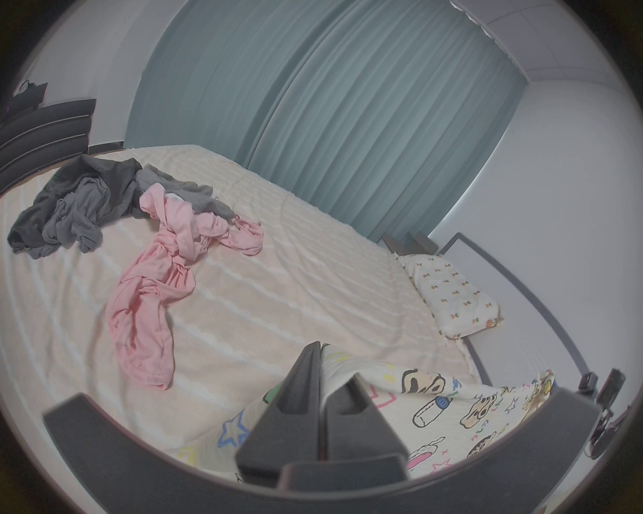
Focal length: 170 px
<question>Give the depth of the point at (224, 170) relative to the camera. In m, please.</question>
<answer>~0.777 m</answer>
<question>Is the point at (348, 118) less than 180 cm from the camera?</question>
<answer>yes</answer>
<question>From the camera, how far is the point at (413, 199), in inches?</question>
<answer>~53.6 in</answer>
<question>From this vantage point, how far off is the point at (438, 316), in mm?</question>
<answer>~696 mm</answer>
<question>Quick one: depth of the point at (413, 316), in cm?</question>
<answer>~63.3 cm</answer>
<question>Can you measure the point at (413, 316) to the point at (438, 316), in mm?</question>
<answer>~193 mm</answer>
